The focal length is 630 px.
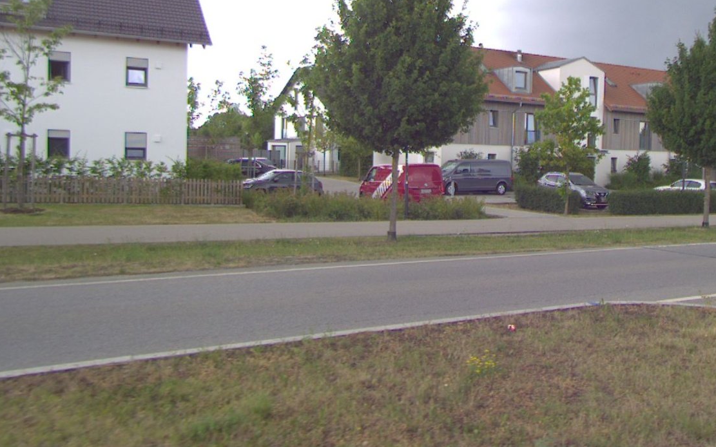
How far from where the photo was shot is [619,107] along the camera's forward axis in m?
46.5

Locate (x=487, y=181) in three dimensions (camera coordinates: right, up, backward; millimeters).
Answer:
(7526, 2329, -36055)

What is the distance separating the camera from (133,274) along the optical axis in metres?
8.41

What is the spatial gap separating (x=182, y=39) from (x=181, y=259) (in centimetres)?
1952

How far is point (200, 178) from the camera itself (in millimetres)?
23882

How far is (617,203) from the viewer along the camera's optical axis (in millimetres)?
26136

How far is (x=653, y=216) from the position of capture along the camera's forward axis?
2327cm

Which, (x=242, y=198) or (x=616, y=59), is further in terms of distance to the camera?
(x=616, y=59)

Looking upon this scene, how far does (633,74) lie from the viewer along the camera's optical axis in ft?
168

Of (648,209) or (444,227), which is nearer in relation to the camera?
(444,227)

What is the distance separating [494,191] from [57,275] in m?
28.7

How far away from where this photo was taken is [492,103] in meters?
41.8

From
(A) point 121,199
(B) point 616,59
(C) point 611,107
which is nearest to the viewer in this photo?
(A) point 121,199

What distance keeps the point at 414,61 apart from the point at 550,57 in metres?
36.4

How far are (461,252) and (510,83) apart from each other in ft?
113

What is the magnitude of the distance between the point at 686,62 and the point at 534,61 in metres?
28.4

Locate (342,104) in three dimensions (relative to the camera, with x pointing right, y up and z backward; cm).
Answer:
(-35, 269, -1476)

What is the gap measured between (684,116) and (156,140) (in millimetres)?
20202

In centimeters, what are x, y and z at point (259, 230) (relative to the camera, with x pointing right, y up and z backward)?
(-241, -14, -1628)

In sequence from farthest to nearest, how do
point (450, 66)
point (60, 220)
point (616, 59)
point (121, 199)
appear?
point (616, 59) → point (121, 199) → point (60, 220) → point (450, 66)

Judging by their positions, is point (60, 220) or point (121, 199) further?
point (121, 199)

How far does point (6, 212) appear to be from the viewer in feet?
58.6

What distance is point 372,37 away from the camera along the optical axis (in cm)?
1401
